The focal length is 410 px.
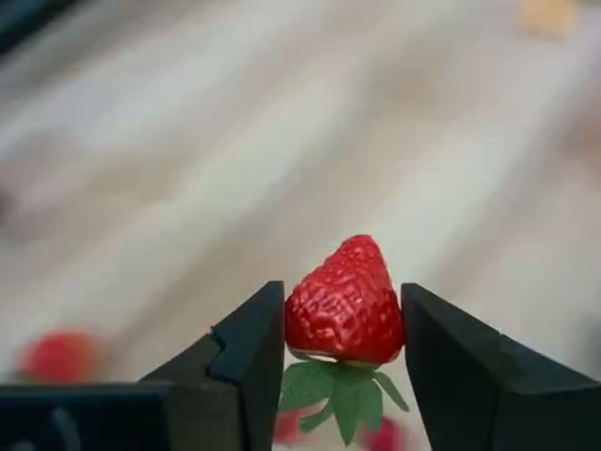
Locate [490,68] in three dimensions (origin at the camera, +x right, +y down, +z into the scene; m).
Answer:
(0.117, -0.097, 0.249)

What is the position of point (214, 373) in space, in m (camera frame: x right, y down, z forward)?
(-0.013, 0.022, 0.060)

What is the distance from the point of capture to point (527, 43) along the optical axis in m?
0.26

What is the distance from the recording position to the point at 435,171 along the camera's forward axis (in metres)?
0.24

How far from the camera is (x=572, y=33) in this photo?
264mm

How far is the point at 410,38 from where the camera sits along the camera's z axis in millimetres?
238

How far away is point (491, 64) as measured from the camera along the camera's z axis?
0.25 meters

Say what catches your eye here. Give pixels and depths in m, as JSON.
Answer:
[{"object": "strawberry", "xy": [346, 302], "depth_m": 0.096}]

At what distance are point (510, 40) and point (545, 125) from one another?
0.191 ft

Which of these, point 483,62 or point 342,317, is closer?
point 342,317

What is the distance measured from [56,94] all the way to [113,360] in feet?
0.43

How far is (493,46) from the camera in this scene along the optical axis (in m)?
0.25

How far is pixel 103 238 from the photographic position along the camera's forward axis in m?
0.20

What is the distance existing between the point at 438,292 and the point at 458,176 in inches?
2.74

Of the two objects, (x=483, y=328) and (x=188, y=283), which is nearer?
(x=483, y=328)

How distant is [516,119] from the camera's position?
9.86 inches

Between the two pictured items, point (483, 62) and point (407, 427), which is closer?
point (407, 427)

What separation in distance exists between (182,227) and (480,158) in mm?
177
